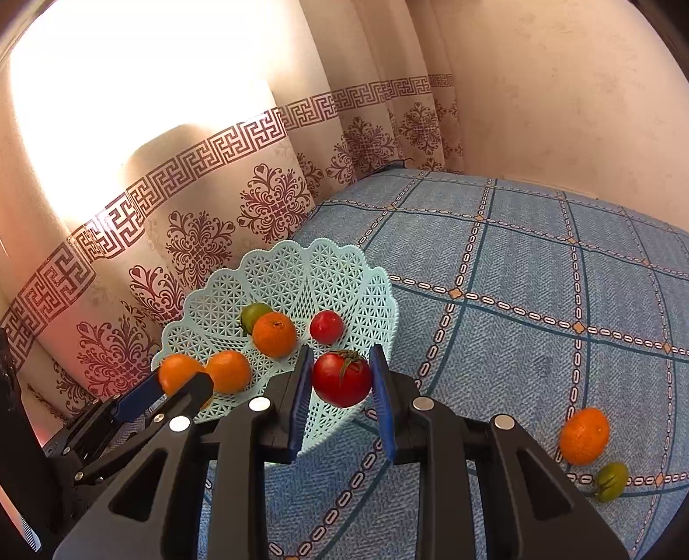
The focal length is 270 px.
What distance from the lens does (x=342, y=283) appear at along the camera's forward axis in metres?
0.25

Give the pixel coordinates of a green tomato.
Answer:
[610, 480]

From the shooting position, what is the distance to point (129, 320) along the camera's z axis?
20.9 cm

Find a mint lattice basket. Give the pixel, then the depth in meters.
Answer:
[344,267], 0.246 meters

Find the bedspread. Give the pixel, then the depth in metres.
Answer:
(541, 258), 0.234 metres

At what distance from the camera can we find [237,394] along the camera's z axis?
0.697 feet

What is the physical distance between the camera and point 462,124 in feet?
2.77

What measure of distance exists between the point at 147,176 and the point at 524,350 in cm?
46.1

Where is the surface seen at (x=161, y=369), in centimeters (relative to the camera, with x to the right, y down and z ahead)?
(-13.0, 6.3, 15.3)

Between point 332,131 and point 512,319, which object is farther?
point 332,131

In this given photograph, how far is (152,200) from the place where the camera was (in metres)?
0.28

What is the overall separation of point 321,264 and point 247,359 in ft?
0.38

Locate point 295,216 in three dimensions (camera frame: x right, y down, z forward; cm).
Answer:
(-7.8, -10.2, 41.9)

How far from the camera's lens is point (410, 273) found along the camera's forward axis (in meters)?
0.27

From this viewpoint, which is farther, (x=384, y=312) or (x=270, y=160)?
(x=270, y=160)

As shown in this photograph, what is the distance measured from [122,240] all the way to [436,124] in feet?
2.34

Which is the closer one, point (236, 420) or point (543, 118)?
point (236, 420)

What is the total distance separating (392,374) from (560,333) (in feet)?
0.61

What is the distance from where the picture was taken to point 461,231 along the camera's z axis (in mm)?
293

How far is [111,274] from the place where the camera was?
0.676 ft

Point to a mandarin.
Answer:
[584,435]

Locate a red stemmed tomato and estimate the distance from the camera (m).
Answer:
[342, 379], 0.108 m
